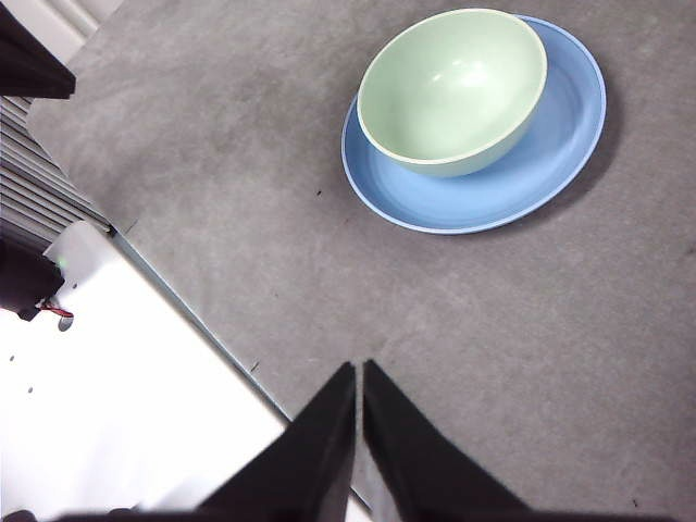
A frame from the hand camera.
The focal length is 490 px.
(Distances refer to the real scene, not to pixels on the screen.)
d(point 239,143, point 153,159) - 10.9 cm
point 384,228 distance to camera - 39.7 cm
estimated depth of point 624,27 - 38.6 cm
